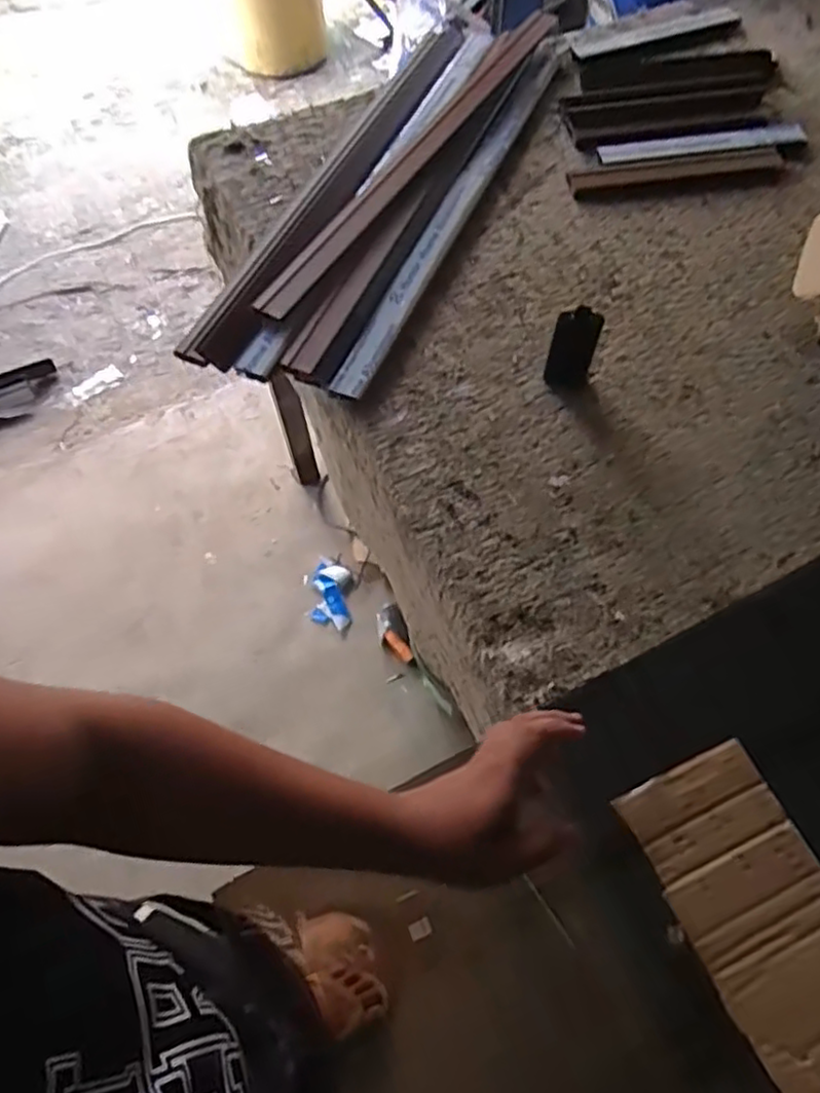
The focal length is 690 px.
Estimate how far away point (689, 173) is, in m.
0.91
